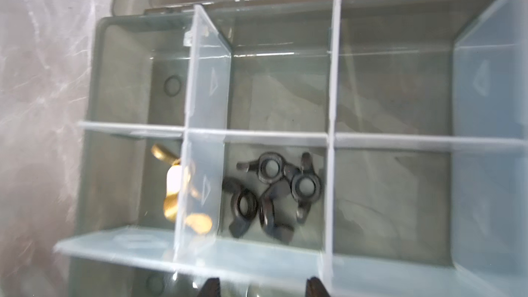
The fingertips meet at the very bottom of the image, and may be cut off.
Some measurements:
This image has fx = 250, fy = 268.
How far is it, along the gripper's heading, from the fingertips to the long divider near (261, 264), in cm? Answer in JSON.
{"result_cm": 3.0}
